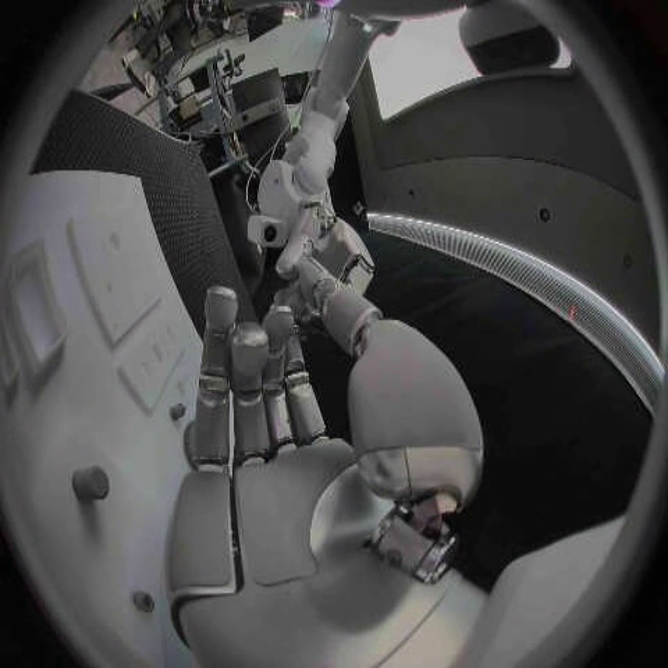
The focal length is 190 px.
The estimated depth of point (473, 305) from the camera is 1.1 metres.
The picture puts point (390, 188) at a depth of 1.9 metres.
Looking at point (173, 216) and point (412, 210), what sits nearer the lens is point (173, 216).
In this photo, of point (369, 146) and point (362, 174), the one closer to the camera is point (369, 146).
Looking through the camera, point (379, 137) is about 1.6 metres away.
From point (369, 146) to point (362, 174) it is 0.4 metres.
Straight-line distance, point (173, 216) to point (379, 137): 2.3 metres.
